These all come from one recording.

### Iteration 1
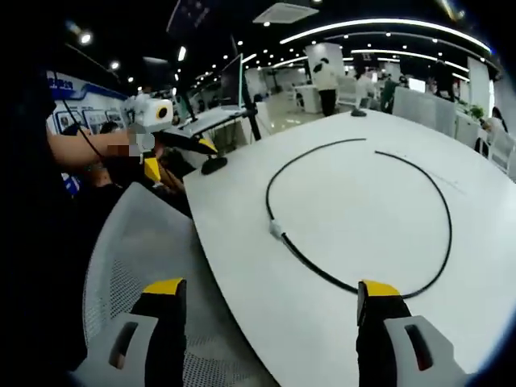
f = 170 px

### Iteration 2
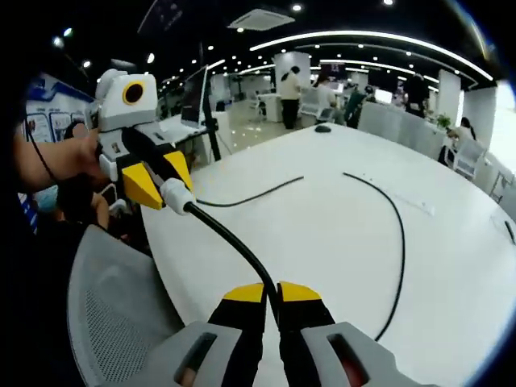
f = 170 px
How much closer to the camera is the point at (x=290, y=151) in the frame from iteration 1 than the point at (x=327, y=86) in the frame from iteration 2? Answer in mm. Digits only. 2133
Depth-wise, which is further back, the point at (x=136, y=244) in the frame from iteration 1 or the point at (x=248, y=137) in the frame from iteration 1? point at (x=248, y=137) in the frame from iteration 1
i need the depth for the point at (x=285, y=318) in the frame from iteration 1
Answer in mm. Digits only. 177
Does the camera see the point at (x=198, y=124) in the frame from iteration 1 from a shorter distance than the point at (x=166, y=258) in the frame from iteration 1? Nope.
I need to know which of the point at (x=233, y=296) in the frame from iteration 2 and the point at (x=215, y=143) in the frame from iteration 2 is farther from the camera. point at (x=215, y=143) in the frame from iteration 2
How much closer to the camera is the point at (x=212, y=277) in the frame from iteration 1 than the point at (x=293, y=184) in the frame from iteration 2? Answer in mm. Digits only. 222
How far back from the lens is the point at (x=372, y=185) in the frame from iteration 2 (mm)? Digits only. 447
